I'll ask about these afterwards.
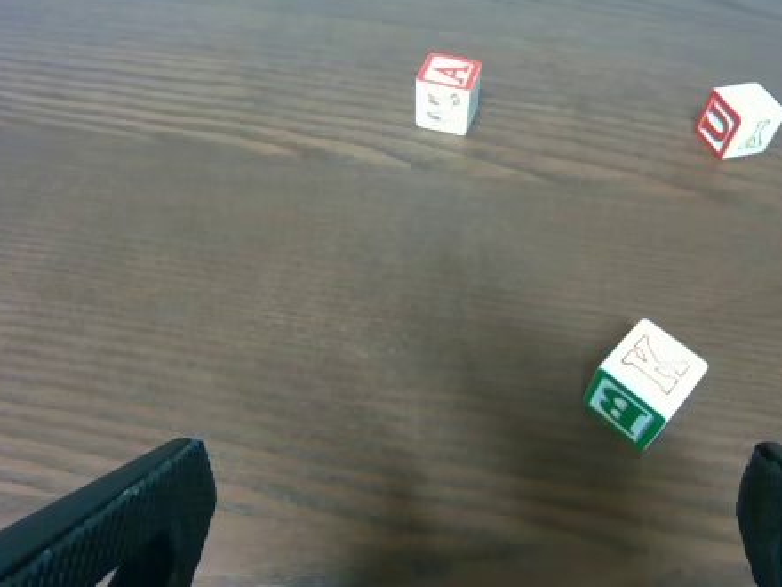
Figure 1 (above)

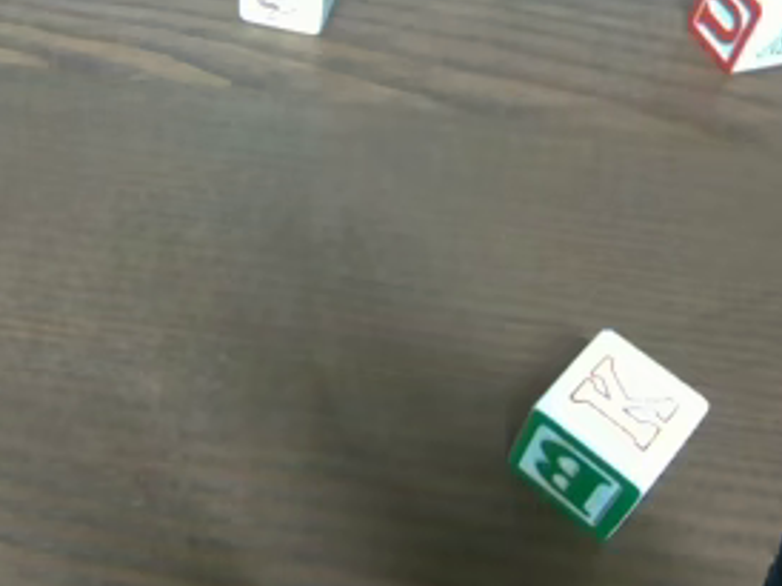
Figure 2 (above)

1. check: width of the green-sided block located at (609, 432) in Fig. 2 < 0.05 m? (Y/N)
Y
